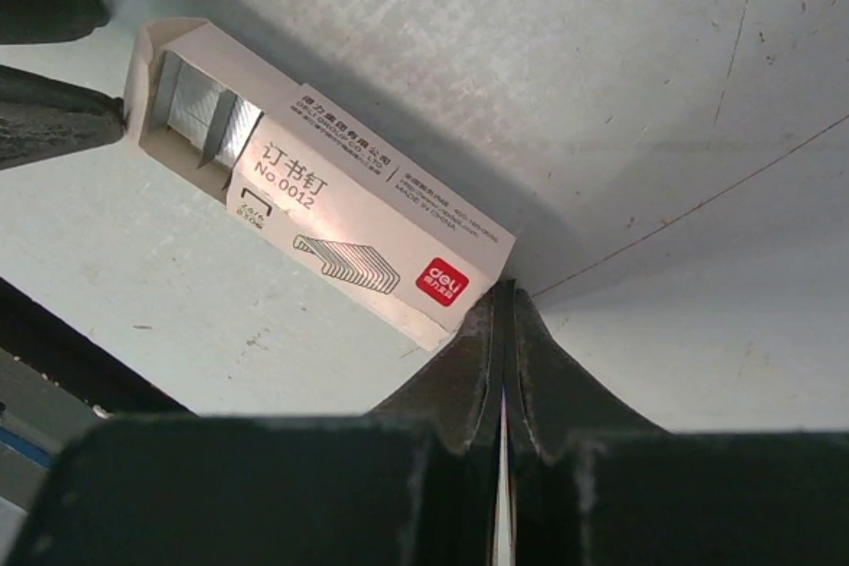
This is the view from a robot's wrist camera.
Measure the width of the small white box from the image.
3.1cm
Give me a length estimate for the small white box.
7.8cm
